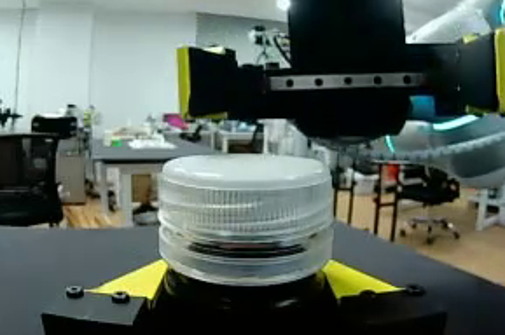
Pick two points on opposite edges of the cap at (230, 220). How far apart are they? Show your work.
Physical size ≈ 4.3 cm
Opposite edges: (159, 220), (332, 220)
Apparent size = 332 - 159 = 173 px
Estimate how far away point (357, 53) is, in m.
0.203
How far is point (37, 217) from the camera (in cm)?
186.9
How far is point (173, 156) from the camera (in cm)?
195.0
